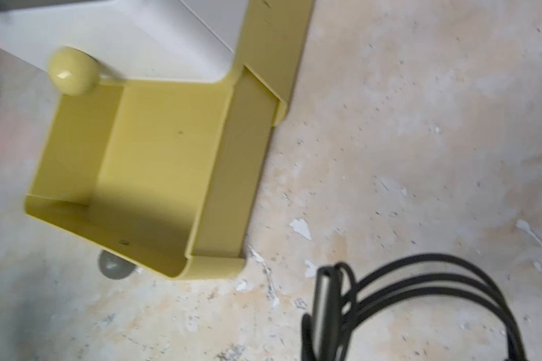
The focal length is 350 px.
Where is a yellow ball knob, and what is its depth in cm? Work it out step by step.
Position in the image: (72, 69)
Opposite edges: (63, 93), (82, 52)
Apparent size = sqrt((82 - 63)**2 + (93 - 52)**2) = 45 px
Real size ~ 2.8 cm
Depth = focal length * real size / apparent size = 350 * 2.8 / 45 = 21.8 cm
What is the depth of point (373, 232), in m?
0.234
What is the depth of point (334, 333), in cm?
8.7
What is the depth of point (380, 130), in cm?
24.5
